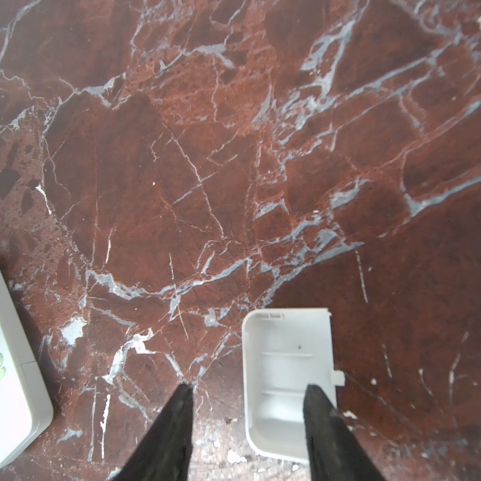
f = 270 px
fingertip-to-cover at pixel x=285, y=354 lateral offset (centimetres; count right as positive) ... 1.9
